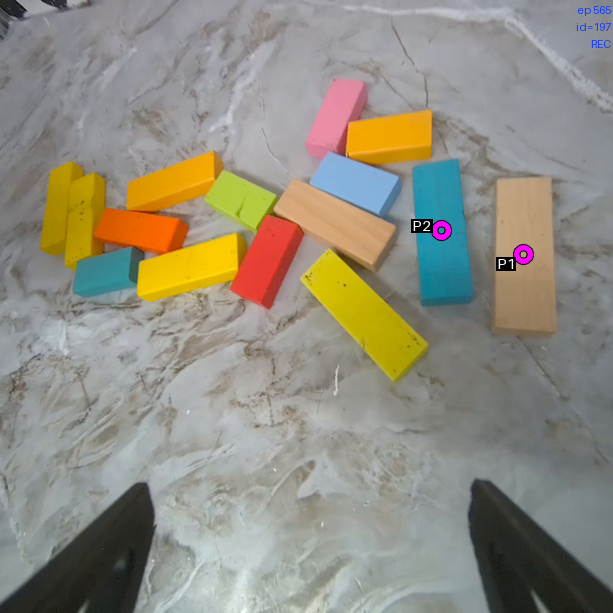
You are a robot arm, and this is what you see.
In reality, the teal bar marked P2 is 1.1 in wide.
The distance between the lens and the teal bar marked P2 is 8.4 in.
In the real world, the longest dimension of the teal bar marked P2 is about 3.5 in.
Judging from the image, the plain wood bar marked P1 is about 3.5 in long.
